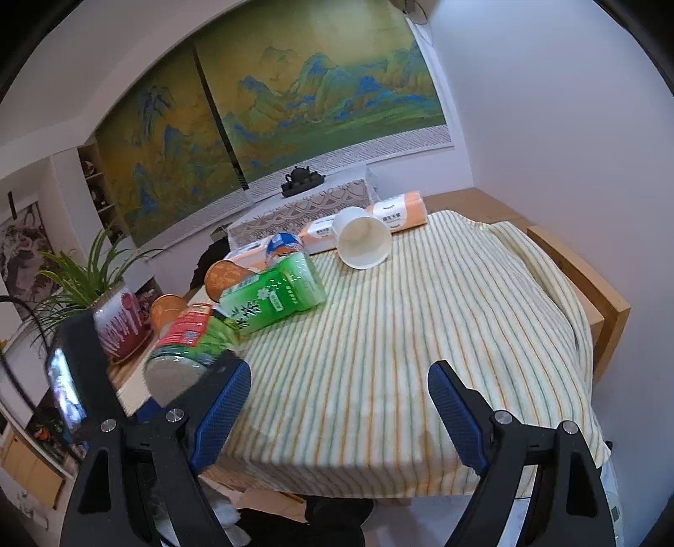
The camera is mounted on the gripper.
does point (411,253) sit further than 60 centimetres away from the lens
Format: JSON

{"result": false}

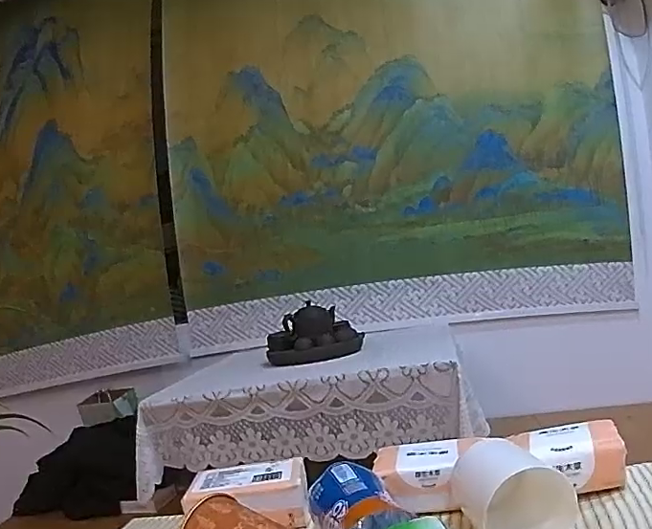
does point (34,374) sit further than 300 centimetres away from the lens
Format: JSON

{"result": false}

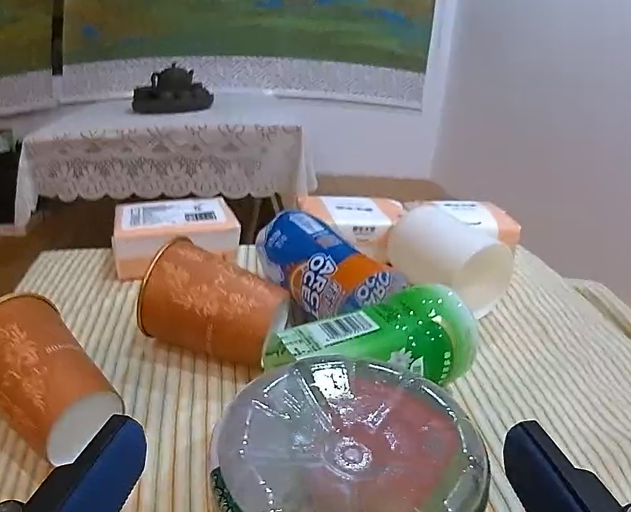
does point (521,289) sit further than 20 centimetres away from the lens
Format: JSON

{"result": true}

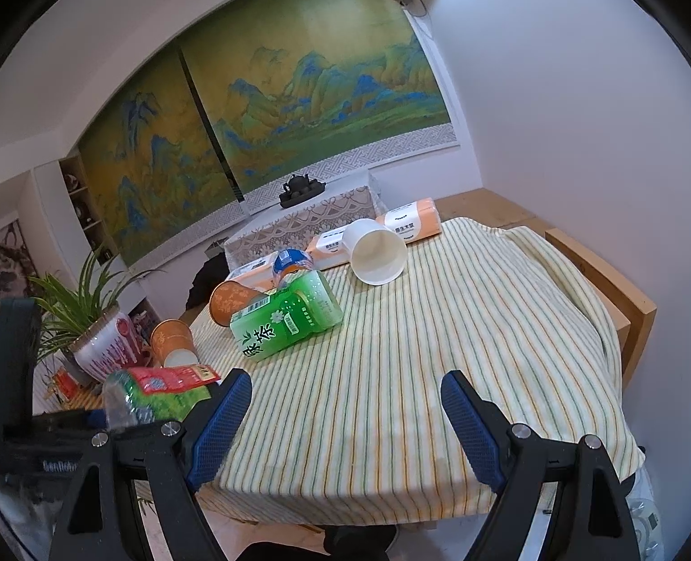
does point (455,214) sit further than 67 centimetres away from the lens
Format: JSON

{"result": true}

